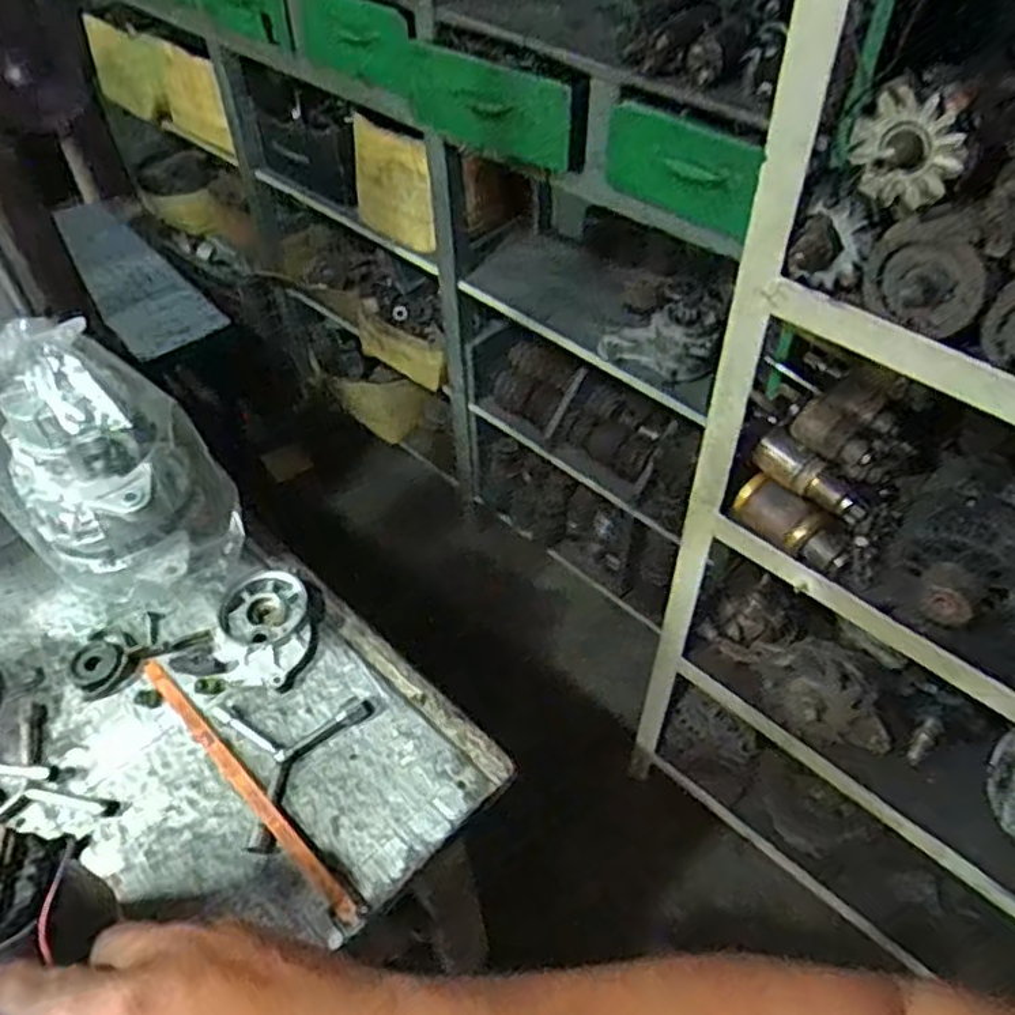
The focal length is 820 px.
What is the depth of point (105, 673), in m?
0.723
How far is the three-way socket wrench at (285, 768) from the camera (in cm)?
66.6
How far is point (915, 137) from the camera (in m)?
0.606
